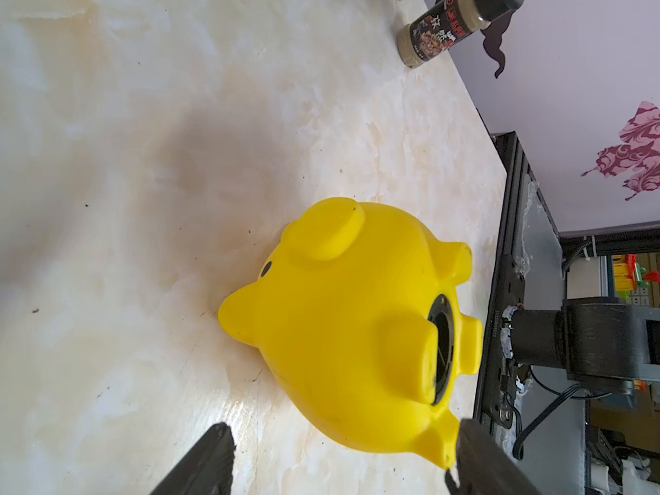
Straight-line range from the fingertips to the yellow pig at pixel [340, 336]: 0.04 metres.
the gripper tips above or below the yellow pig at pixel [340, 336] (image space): Below.
